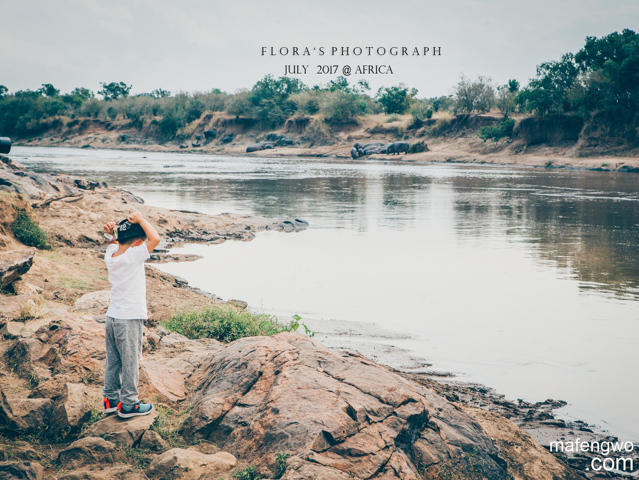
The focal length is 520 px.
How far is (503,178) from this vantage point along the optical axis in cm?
3154

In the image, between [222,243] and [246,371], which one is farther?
[222,243]

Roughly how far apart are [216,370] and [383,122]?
62.9 meters

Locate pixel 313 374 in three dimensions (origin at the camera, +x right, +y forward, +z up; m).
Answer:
(-0.04, 3.71, -0.95)

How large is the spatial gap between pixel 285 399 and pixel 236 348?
3.41ft

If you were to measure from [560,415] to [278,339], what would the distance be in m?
2.66

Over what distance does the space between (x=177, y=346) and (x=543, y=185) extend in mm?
25961

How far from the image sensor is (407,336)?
665 centimetres

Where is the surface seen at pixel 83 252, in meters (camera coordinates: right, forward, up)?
(-4.47, 9.94, -0.24)

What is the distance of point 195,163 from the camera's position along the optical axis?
46.1 meters

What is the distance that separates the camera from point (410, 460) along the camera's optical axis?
332cm

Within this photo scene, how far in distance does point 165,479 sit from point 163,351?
2185 millimetres

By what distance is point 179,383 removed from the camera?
422 centimetres

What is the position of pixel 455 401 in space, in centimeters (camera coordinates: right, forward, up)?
(125, 483, -149)

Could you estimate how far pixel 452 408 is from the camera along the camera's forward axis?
13.0 ft

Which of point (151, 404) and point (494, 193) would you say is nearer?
point (151, 404)

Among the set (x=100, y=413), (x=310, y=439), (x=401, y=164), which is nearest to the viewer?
(x=310, y=439)

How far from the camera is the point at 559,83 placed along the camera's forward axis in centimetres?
4645

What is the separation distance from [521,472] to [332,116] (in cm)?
6514

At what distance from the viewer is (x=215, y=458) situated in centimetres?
318

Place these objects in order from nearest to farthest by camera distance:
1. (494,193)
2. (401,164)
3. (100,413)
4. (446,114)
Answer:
(100,413) → (494,193) → (401,164) → (446,114)

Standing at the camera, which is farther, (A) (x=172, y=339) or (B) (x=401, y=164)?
(B) (x=401, y=164)

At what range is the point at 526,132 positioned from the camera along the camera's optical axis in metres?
46.9
